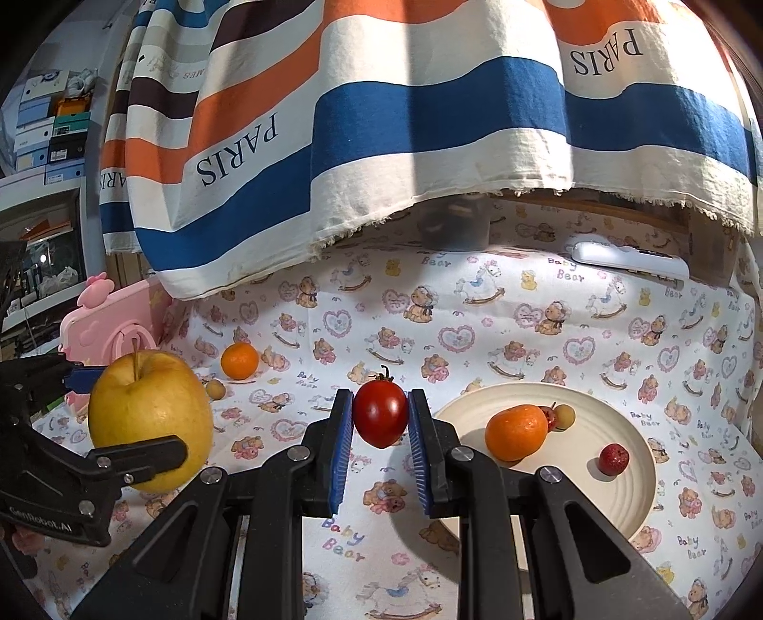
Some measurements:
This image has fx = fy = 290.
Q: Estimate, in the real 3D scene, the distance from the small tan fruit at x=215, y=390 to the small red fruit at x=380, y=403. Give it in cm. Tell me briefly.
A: Looks like 26.2 cm.
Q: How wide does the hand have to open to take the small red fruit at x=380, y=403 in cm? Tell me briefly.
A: Around 2.6 cm across.
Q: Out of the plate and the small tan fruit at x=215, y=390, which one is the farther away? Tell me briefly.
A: The small tan fruit, by depth.
